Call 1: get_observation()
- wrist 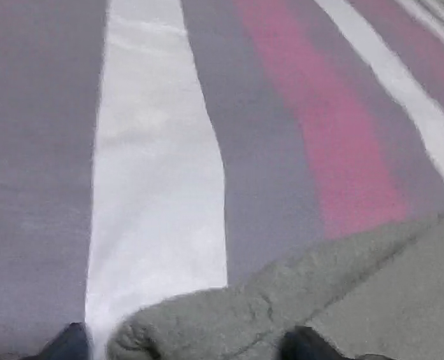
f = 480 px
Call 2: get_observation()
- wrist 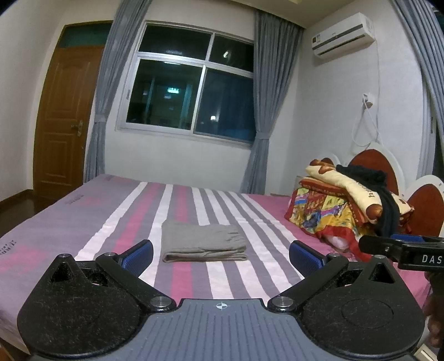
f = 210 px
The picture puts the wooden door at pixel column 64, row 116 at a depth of 1751 mm.
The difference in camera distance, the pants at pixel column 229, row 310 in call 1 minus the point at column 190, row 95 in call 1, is -91 mm.
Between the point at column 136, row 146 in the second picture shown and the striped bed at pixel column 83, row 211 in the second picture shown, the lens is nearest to the striped bed at pixel column 83, row 211 in the second picture shown.
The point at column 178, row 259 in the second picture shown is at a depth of 607 mm.
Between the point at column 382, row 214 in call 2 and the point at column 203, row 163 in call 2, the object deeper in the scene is the point at column 203, row 163 in call 2.
